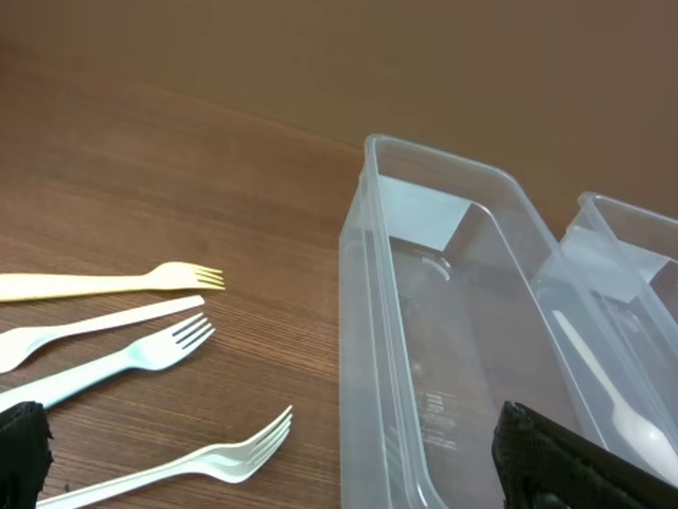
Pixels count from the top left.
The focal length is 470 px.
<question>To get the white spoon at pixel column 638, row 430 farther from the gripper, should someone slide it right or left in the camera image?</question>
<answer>right</answer>
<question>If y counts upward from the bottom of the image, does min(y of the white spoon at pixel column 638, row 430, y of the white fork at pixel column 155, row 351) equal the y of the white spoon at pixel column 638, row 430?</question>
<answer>yes</answer>
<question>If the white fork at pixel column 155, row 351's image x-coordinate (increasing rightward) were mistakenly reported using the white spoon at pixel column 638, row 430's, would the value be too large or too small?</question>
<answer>too large</answer>
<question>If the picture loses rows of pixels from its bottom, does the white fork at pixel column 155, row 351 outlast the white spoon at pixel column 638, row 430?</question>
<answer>yes</answer>
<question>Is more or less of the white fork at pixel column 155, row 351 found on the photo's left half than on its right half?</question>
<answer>more</answer>
